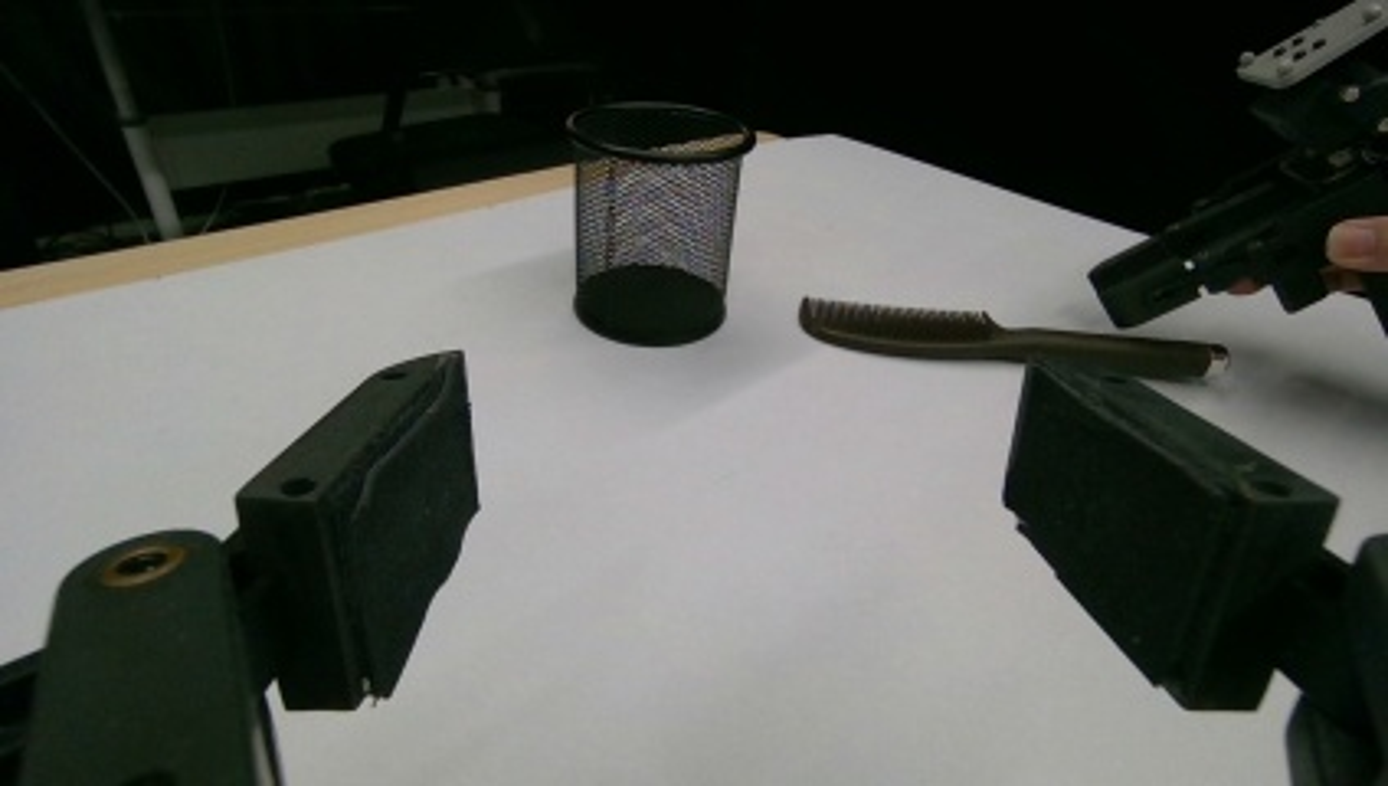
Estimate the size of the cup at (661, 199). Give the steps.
True size: about 12.7 cm
Edges: (661, 103), (661, 345)
Size in the image = 345 - 103 = 242 px
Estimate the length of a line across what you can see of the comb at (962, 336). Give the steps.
True size: about 22.8 cm
Edges: (799, 323), (1229, 358)
Size in the image = sqrt((1229 - 799)^2 + (358 - 323)^2) = 431 px
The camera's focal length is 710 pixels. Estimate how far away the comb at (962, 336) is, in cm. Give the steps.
Distance = focal length * true size / size in the image = 710 * 22.8 / 431 = 37.6 cm
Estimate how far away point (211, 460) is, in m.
0.267
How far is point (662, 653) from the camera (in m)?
0.217
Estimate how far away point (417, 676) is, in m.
0.203
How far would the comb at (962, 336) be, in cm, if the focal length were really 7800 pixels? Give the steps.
Distance = focal length * true size / size in the image = 7800 * 22.8 / 431 = 412.6 cm
